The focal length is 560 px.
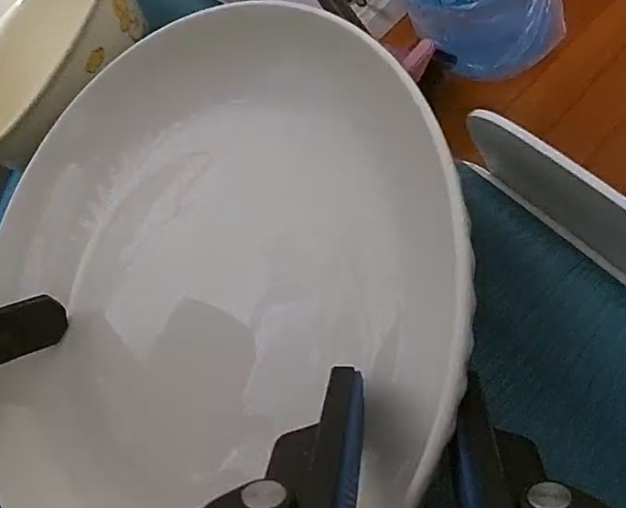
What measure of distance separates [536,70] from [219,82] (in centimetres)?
92.9

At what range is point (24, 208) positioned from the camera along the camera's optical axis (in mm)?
186

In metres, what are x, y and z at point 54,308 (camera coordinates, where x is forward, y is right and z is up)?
(0.184, -0.092, -0.019)

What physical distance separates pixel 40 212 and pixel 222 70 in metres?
0.086

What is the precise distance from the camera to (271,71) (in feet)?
0.505

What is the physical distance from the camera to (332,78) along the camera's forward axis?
0.462 ft

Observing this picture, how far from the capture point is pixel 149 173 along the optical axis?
0.594 feet

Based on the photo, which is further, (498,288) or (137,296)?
(137,296)

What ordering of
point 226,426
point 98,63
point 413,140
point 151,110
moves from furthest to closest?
1. point 98,63
2. point 151,110
3. point 226,426
4. point 413,140

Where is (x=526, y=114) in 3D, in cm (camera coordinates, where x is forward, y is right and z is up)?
(92.3, 37.3, 24.7)

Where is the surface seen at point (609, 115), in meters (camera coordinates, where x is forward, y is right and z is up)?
(0.838, 0.495, 0.236)

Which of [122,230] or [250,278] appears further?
[122,230]

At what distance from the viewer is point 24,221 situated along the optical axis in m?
0.187

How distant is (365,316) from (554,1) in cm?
97.7

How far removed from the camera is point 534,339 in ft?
0.407

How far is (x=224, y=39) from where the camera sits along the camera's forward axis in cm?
15.6

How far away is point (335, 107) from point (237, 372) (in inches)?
2.98

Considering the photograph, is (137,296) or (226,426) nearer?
(226,426)

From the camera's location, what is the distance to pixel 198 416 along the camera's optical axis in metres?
0.154

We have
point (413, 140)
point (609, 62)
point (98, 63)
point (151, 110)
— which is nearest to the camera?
point (413, 140)

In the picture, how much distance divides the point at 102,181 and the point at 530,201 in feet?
0.457

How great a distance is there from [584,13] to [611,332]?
1036mm

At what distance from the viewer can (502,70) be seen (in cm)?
94.0
